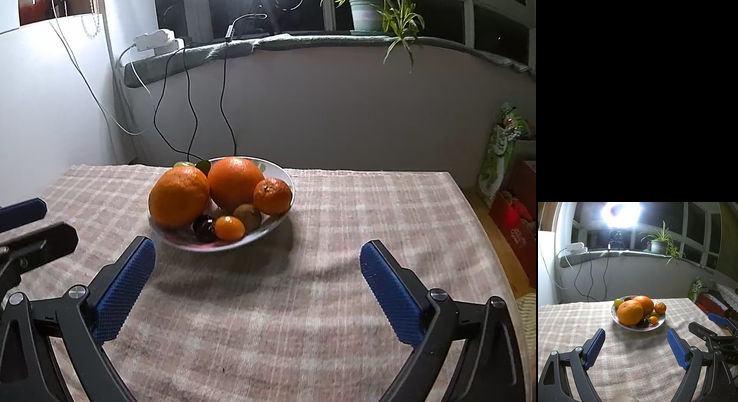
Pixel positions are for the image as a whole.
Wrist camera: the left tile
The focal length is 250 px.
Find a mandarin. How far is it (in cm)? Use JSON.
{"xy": [273, 195], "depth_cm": 23.8}
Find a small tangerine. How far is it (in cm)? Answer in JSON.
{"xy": [229, 228], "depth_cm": 23.2}
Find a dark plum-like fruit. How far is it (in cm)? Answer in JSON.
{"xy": [203, 228], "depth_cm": 24.2}
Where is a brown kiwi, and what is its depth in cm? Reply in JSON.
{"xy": [248, 215], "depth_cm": 24.7}
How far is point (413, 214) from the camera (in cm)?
26.0
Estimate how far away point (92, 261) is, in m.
0.25
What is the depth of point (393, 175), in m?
0.33
